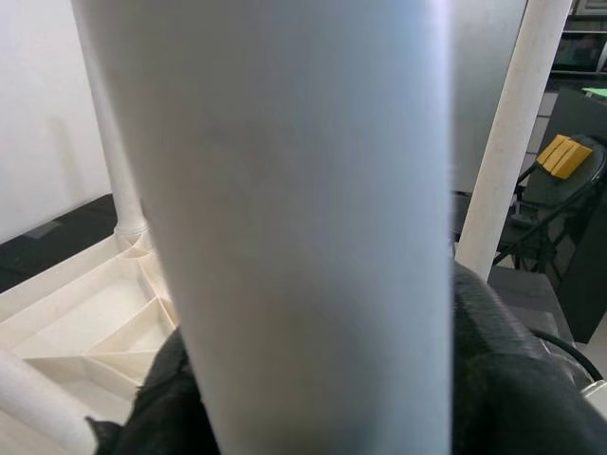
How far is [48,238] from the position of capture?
25.28 inches

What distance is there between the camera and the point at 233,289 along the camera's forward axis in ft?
0.21

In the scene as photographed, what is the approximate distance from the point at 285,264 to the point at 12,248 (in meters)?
0.72

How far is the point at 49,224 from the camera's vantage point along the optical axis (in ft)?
2.22

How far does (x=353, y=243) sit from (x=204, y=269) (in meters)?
0.03

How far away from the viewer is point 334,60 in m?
0.05

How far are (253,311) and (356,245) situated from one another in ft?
0.07

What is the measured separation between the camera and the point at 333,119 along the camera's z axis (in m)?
0.05

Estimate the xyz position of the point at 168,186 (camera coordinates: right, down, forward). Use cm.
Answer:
(-2.3, -0.7, 6.3)

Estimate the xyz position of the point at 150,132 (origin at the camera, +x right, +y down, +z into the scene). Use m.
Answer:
(-0.025, -0.015, 0.061)

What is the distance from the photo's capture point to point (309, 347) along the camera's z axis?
6.6cm

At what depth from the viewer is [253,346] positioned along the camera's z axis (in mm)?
68

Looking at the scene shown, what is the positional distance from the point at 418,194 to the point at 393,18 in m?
0.03

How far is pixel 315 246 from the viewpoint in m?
0.06

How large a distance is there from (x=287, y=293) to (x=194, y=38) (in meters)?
0.04

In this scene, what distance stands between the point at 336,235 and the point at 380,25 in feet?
0.10

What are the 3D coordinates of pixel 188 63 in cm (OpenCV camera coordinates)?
(-1.7, -2.3, 5.4)

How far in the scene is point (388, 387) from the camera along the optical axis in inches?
2.71
